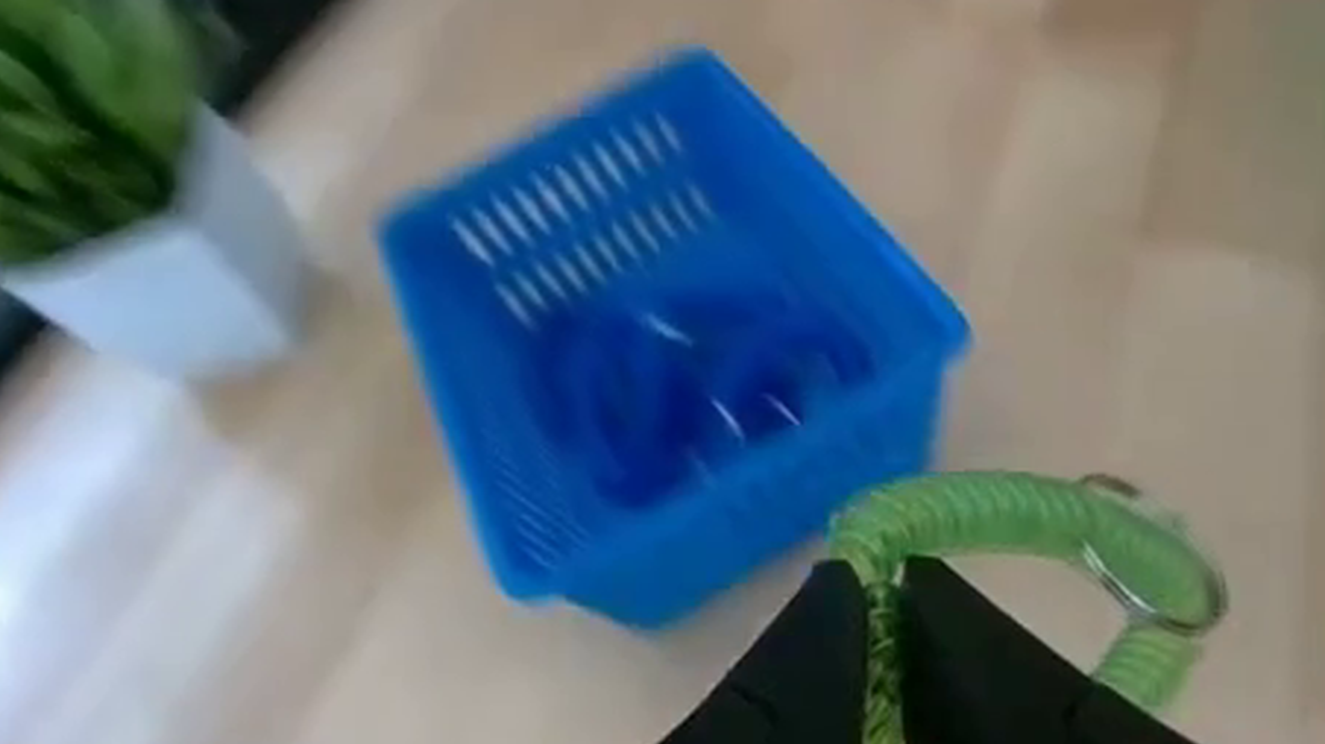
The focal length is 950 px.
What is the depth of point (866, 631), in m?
0.087
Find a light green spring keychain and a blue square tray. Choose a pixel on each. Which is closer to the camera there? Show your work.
Light green spring keychain: pixel (1018, 543), depth ≈ 12.4 cm
Blue square tray: pixel (666, 350), depth ≈ 27.3 cm
Depths: 12.4 < 27.3
Closer: light green spring keychain
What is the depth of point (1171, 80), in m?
0.328
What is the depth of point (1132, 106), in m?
0.326
